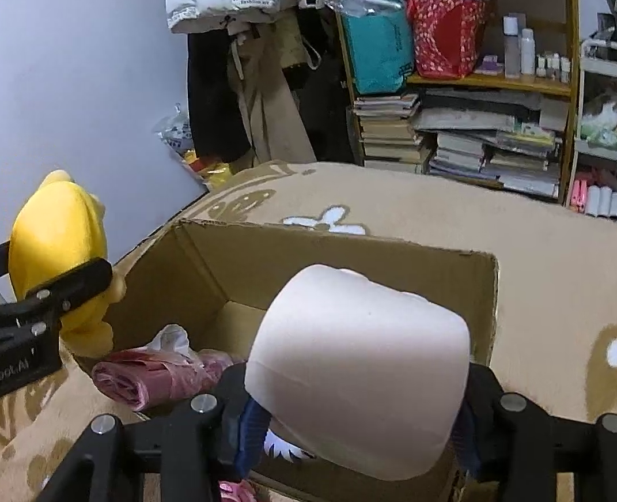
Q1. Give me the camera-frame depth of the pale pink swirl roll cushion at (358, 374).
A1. ~7.1 cm

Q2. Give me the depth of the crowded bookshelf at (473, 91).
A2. ~86.8 cm

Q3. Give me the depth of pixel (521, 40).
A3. ~72.6 cm

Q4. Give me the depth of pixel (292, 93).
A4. ~107.7 cm

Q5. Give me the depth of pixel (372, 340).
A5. ~7.4 cm

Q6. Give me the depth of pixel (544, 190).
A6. ~87.6 cm

